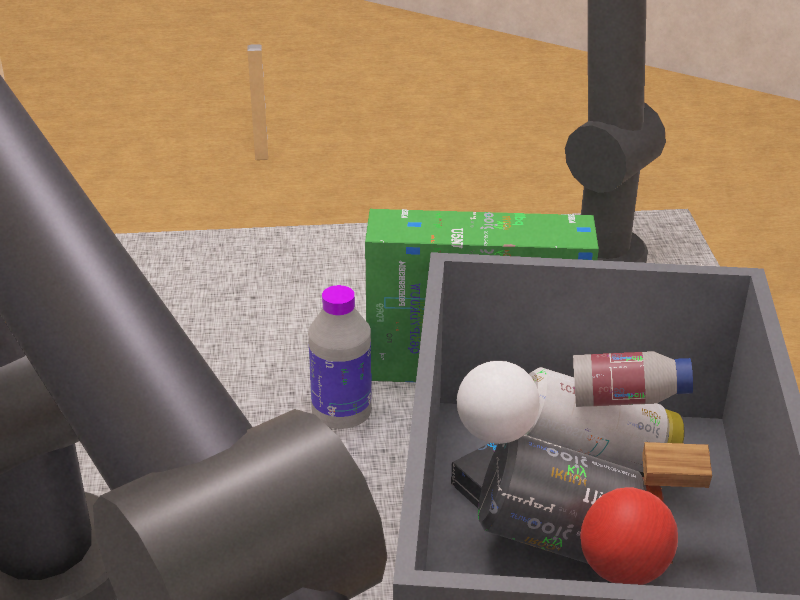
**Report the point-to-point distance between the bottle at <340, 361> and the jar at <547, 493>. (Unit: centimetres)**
Approx. 25.5 cm

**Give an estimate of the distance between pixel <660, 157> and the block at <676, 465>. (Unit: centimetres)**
Approx. 239.2 cm

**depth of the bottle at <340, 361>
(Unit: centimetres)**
Approx. 113.9 cm

